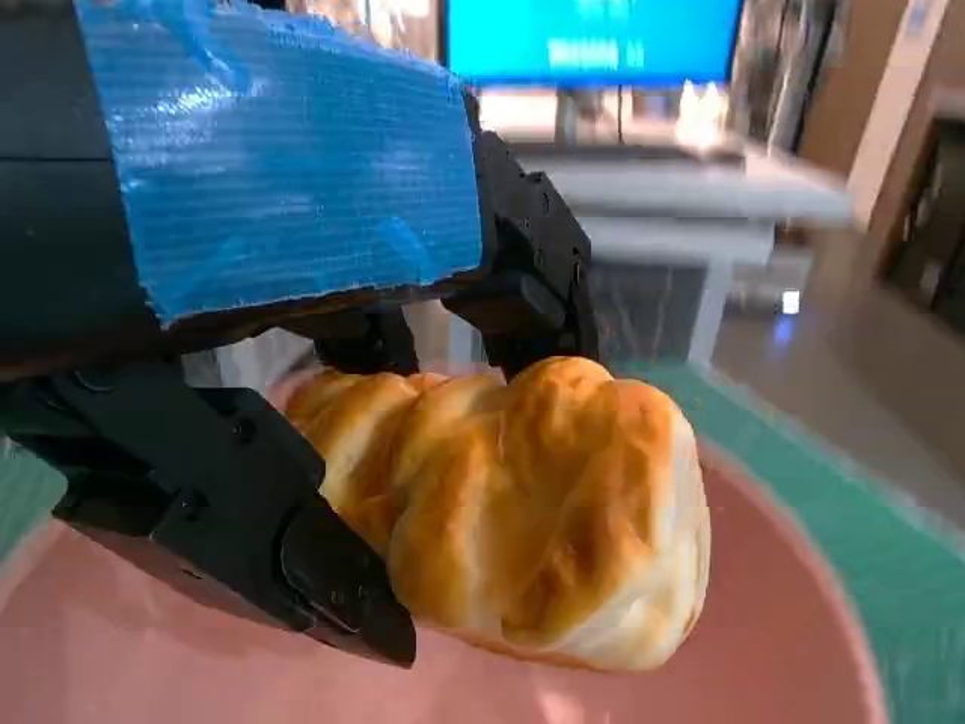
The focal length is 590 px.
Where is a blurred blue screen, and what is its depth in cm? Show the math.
Position in the image: (591, 41)
Endpoints: (447, 43), (730, 43)
Span in the image = 730 − 447 = 283 px
Actual span ≈ 48.1 cm
Distance = focal length × actual span / span in the image = 590 × 48.1 / 283 = 100.3 cm
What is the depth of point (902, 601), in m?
0.258
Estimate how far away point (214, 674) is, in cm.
18.3
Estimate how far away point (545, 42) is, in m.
0.951
